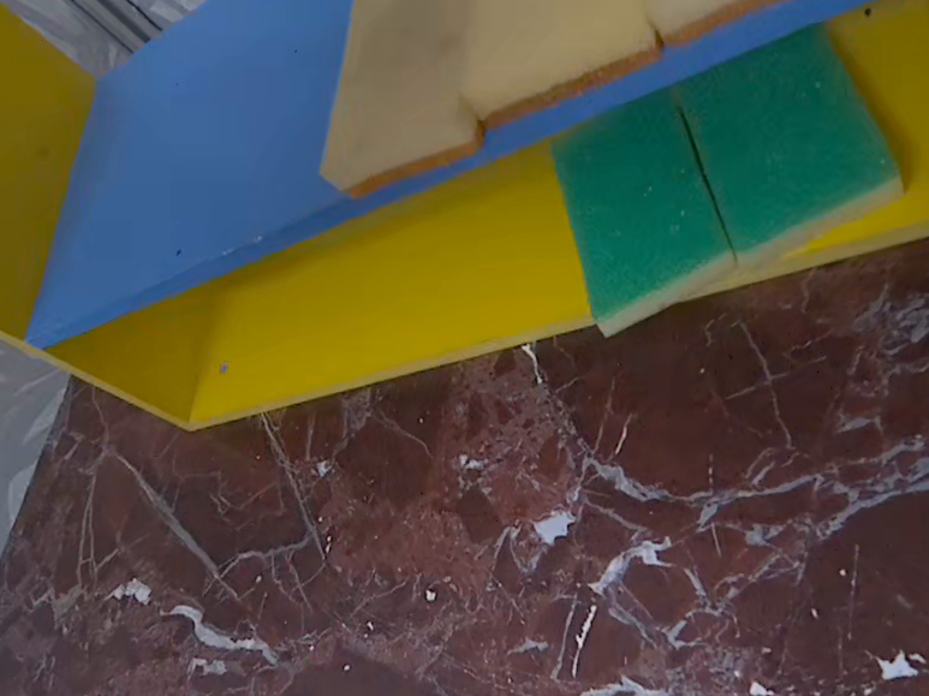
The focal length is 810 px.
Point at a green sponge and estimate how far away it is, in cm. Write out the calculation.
Location: (651, 243)
Endpoints: (574, 236), (705, 186)
Size in pixels = √((705 - 574)² + (236 - 186)²) = 140 px
True size ≈ 6.6 cm
Depth = focal length × true size / size in pixels = 810 × 6.6 / 140 = 38.2 cm
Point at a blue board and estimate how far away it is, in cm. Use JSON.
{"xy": [195, 192], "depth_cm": 44.5}
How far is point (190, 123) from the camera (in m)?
0.476
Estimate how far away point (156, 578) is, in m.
0.591
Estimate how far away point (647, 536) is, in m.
0.378
